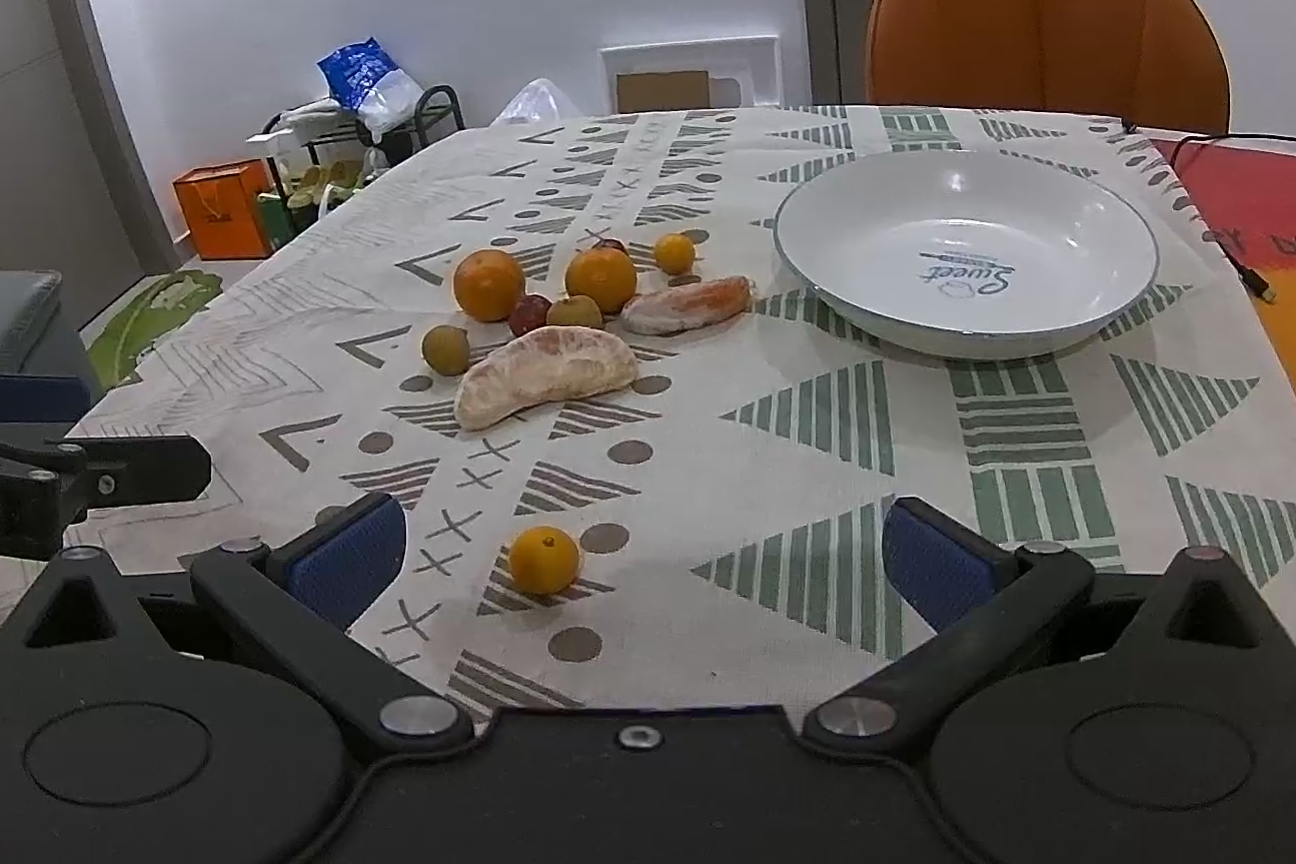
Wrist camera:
If the image were rotated by four quarter turns, would the white plate seen at column 949, row 254 sit on the left or right?
[A] left [B] right
[B] right
If you stood opposite the camera facing the lens, which side is the green fruit seen at column 443, row 349 on, left or right?
[A] left [B] right
[B] right
If the camera pans left, does the white plate seen at column 949, row 254 leave the frame earlier or later than whatever is at the centre right now?
[A] later [B] earlier
[B] earlier
